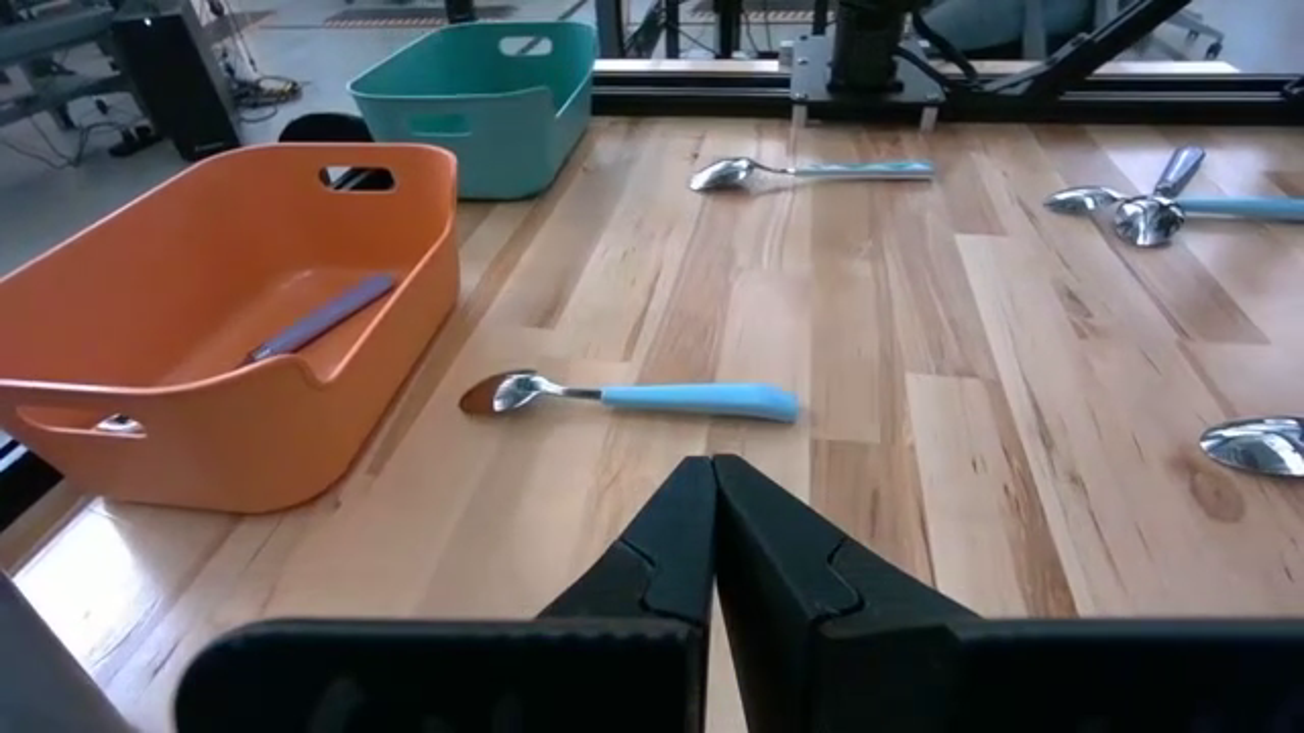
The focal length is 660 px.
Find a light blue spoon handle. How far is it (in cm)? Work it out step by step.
Location: (740, 400)
Endpoints: (604, 388), (797, 405)
Size in pixels = √((797 - 604)² + (405 - 388)²) = 194 px
True size ≈ 8.6 cm
Depth = focal length · true size / size in pixels = 660 · 8.6 / 194 = 29.3 cm
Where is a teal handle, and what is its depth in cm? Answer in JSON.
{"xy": [899, 170], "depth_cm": 47.5}
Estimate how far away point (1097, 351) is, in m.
0.320
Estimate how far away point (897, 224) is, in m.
0.425
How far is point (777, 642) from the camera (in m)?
0.070
